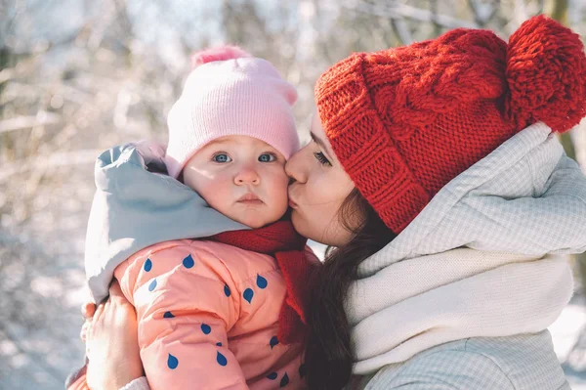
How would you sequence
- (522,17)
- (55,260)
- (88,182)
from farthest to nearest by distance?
(88,182) > (55,260) > (522,17)

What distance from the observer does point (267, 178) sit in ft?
5.64

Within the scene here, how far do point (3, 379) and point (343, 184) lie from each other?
12.2ft

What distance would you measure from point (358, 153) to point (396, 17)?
3457 millimetres

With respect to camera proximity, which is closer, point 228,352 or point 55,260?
point 228,352

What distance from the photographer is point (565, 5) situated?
10.2ft

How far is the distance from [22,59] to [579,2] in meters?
5.92

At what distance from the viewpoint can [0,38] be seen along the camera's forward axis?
4.92m

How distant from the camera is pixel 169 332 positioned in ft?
4.60

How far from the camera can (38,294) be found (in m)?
4.57

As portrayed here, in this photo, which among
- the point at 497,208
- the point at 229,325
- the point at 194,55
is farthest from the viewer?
the point at 194,55

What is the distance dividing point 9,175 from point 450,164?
4.08 m

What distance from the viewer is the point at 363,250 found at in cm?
159

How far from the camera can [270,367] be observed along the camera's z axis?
5.32 ft

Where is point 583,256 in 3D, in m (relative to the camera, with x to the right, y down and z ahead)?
(1.91, 0.40, 3.75)

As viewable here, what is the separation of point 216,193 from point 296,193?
237 mm

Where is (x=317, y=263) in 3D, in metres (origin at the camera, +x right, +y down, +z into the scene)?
(0.08, 0.21, 1.78)

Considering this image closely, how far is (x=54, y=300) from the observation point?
4703 mm

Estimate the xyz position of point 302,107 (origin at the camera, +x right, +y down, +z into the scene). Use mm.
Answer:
(145, -1377, 8945)

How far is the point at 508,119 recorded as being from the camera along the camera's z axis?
1.42 m

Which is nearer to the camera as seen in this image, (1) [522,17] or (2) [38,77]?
(1) [522,17]

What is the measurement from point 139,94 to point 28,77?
1.38 m
